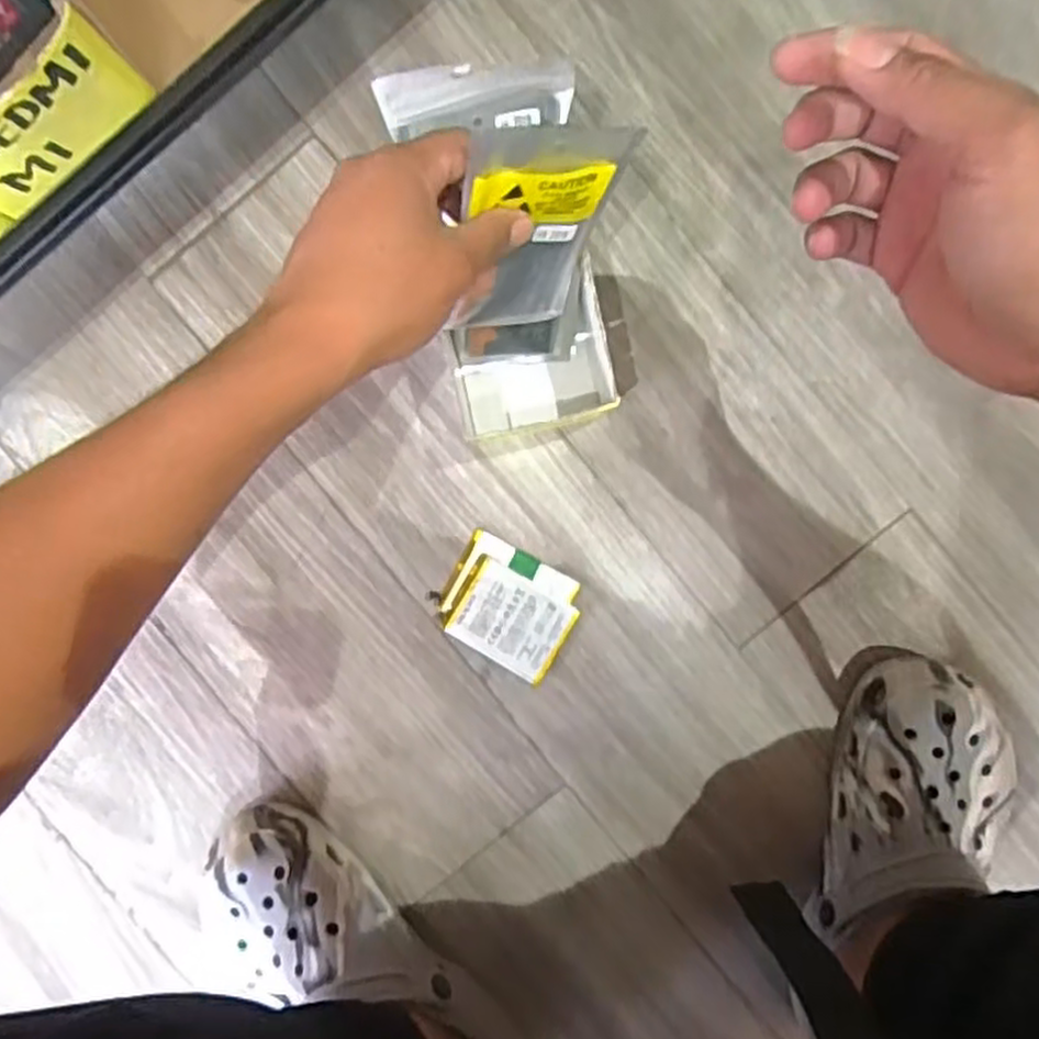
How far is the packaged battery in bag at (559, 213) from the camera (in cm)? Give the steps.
Edges: (545, 125), (545, 321)
Physical span ≈ 10.1 cm
Span in the image = 321 − 125 = 196 px
Focal length ≈ 820 px
Distance from the camera = focal length × physical span ÷ span in the image = 820 × 10.1 ÷ 196 = 42.3 cm
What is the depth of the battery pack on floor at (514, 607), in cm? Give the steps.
Edges: (453, 571), (567, 639)
Physical span ≈ 9.4 cm
Span in the image = √((567 − 453)² + (639 − 571)²) = 133 px
Distance from the camera = focal length × physical span ÷ span in the image = 820 × 9.4 ÷ 133 = 58.0 cm
